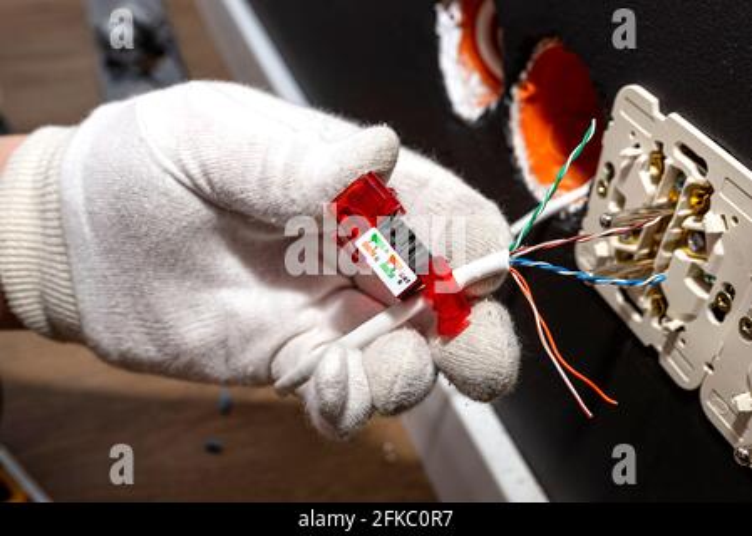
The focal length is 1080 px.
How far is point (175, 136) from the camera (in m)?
0.337
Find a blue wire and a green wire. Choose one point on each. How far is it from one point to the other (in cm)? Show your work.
Blue wire: pixel (587, 275), depth ≈ 31.3 cm
Green wire: pixel (553, 186), depth ≈ 31.1 cm
Difference in the image plane ≈ 2.7 cm
Depth difference = 31.3 − 31.1 = 0.2 cm
Straight-line distance = √(difference in the image plane² + depth difference²) = √(2.7² + 0.2²) = 2.7 cm
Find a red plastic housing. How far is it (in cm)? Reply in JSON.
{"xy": [439, 270], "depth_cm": 29.9}
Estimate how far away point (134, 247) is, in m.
0.353
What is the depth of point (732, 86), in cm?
28.4
